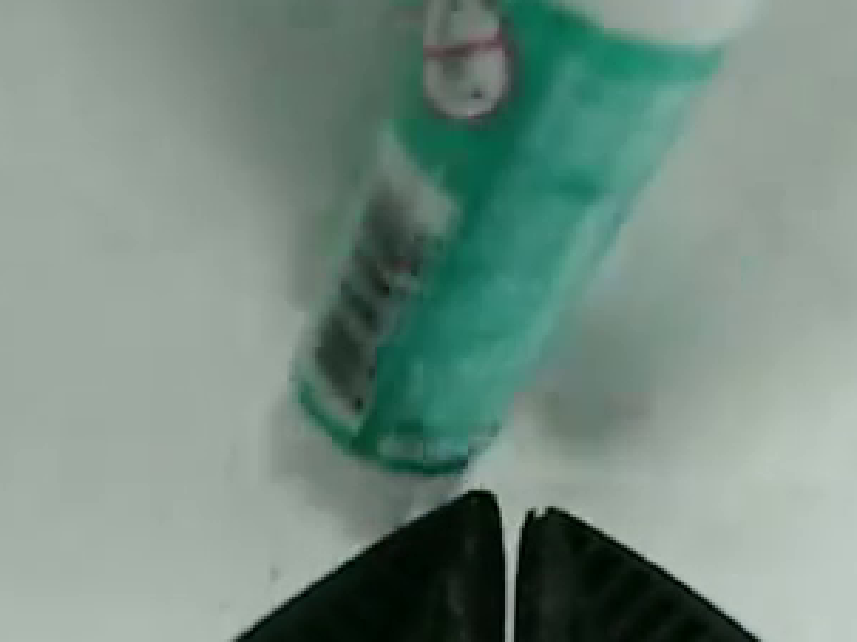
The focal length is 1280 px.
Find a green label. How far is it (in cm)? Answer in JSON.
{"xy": [532, 129], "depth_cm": 9.9}
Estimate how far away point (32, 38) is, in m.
0.13
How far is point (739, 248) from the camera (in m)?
0.12
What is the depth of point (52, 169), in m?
0.14
